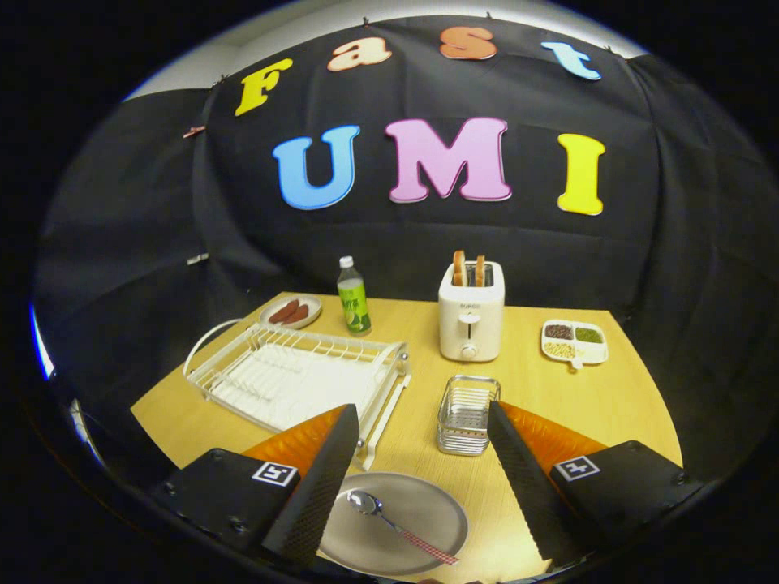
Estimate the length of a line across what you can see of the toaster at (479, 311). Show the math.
Actual size ≈ 11.3 cm
Opposite edges: (439, 311), (502, 311)
Apparent size = 502 - 439 = 63 px
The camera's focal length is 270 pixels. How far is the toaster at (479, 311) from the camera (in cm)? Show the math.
Depth = focal length * actual size / apparent size = 270 * 11.3 / 63 = 48.4 cm
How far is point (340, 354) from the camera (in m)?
0.531
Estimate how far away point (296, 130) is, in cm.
60.8
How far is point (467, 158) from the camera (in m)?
0.613
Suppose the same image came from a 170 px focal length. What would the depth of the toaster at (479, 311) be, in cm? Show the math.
Depth = focal length * actual size / apparent size = 170 * 11.3 / 63 = 30.5 cm
